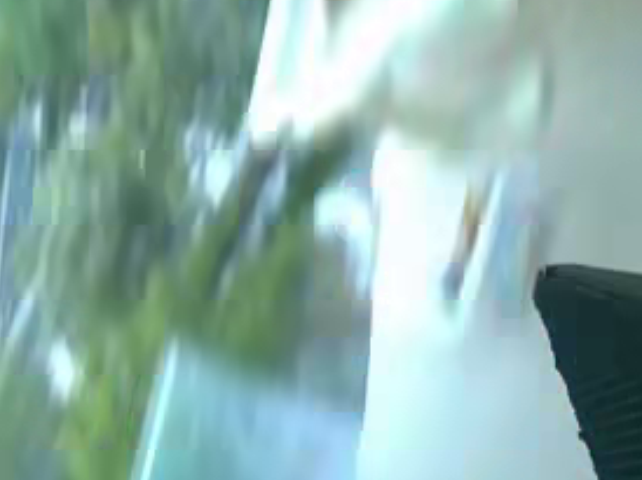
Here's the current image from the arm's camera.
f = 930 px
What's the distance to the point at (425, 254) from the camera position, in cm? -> 63.5 cm from the camera.
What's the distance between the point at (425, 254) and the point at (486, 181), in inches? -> Close to 2.4 in.
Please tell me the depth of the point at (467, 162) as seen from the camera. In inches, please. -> Roughly 25.3 in.
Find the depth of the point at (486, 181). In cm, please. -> Somewhere near 62.0 cm.
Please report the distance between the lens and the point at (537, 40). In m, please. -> 0.639 m.
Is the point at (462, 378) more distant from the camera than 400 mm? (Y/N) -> Y.
